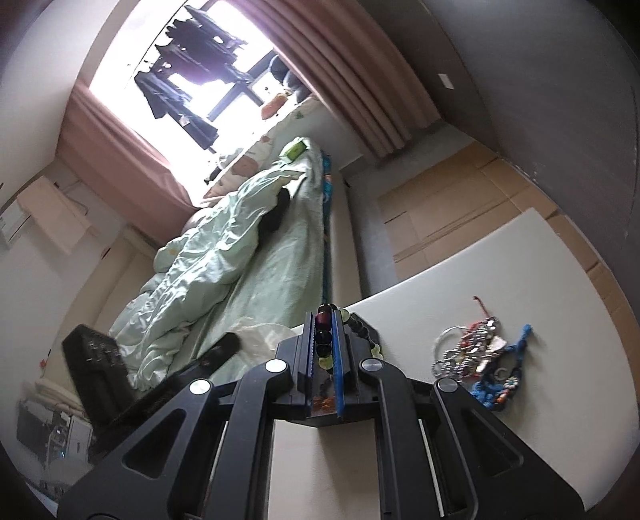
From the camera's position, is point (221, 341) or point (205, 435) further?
point (221, 341)

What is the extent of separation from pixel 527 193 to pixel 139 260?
302.7cm

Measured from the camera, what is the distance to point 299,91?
1.398 m

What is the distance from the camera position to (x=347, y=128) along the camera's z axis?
1377mm

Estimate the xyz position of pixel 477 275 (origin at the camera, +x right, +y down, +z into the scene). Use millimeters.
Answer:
(190, 23, 254)

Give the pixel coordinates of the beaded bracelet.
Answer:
[322,334]

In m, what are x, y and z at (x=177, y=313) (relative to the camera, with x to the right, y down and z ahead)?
(-0.531, 0.209, 0.781)

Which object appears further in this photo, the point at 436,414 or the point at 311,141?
the point at 311,141

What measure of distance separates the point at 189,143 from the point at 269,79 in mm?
1098

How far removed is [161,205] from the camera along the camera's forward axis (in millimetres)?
1743

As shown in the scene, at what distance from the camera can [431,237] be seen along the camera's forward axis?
0.934 metres

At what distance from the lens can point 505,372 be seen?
0.550 feet

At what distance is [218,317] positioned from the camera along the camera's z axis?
0.683m

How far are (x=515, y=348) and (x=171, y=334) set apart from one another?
102.9 cm

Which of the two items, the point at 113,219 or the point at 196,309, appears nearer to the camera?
the point at 196,309

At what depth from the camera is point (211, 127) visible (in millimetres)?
1895

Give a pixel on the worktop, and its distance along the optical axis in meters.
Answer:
(499, 280), 0.229 meters

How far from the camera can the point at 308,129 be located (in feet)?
4.951
